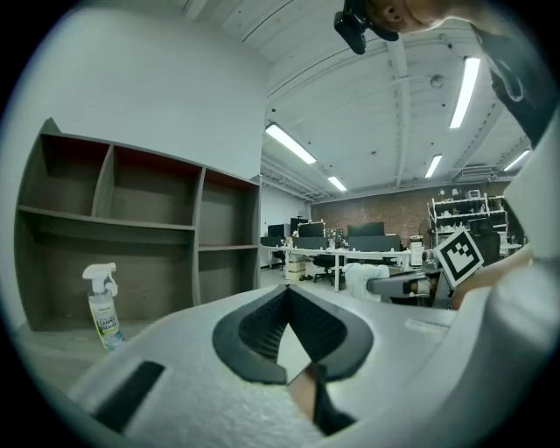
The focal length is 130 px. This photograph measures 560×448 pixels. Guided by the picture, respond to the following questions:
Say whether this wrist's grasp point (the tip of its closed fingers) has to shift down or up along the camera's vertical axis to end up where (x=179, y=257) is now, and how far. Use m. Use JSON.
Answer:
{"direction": "down", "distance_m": 0.078}

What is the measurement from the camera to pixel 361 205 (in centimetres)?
426.7

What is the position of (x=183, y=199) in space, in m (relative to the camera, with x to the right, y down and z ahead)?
(-0.384, -0.091, 0.438)

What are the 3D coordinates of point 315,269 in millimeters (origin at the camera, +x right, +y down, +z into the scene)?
(951, 1348, 3623)

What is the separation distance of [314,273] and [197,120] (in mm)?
3503

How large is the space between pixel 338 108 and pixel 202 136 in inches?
80.50

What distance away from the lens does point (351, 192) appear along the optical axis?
4.528 m

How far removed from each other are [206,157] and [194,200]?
0.831 feet

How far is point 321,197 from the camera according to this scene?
16.453ft

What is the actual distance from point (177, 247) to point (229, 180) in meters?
0.333

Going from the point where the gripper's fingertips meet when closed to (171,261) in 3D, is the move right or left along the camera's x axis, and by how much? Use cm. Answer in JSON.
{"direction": "left", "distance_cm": 40.9}

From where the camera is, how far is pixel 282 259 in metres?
3.777

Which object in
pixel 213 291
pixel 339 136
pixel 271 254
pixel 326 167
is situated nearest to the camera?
pixel 213 291

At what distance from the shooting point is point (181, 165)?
0.363 metres

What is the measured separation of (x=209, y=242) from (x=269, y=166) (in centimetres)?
293.2

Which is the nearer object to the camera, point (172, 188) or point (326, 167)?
point (172, 188)

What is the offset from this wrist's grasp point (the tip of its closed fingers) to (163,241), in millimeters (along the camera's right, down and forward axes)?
(-422, 12, 255)

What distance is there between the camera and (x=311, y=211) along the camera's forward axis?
5447mm

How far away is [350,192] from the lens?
14.917 feet

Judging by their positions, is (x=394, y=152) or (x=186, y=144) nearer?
(x=186, y=144)

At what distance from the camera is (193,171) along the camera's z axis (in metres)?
0.408

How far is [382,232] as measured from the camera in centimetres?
176.7

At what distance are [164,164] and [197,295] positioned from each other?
444 mm

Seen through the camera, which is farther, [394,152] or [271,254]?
[271,254]

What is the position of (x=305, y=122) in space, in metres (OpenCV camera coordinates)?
(0.386, -1.648, 1.864)

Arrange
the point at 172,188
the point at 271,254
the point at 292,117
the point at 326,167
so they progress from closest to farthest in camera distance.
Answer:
the point at 172,188 → the point at 292,117 → the point at 326,167 → the point at 271,254

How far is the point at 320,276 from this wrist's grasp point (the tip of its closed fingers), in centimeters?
300.6
